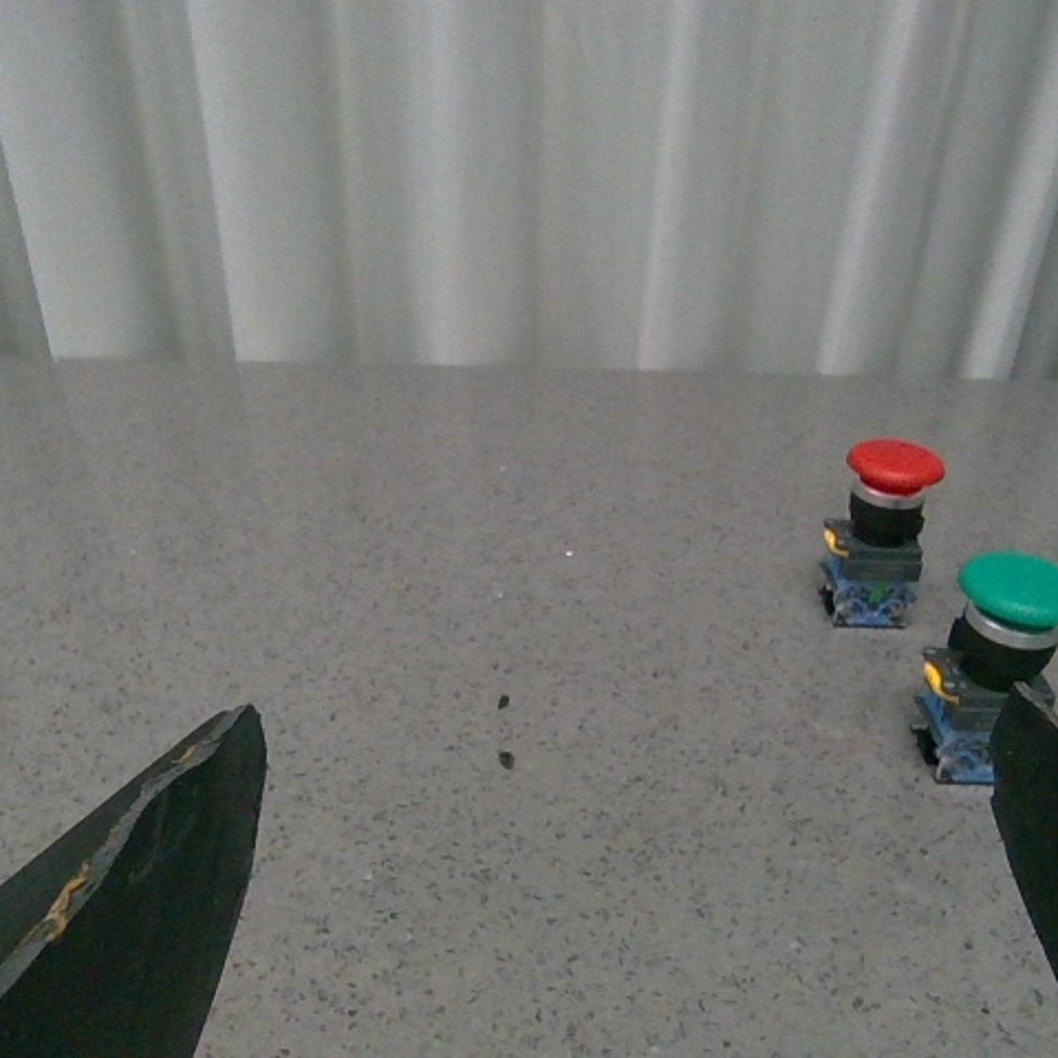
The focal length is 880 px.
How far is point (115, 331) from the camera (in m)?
0.703
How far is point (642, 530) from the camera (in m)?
0.463
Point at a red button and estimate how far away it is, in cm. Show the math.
Position in the image: (898, 468)
Edges: (851, 467), (944, 467)
Size in the image = 944 − 851 = 93 px
True size ≈ 3.6 cm
Distance from the camera = focal length × true size ÷ size in the image = 880 × 3.6 ÷ 93 = 34.1 cm
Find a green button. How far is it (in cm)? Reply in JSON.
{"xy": [1021, 589], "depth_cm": 27.3}
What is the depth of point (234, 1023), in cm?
22.5
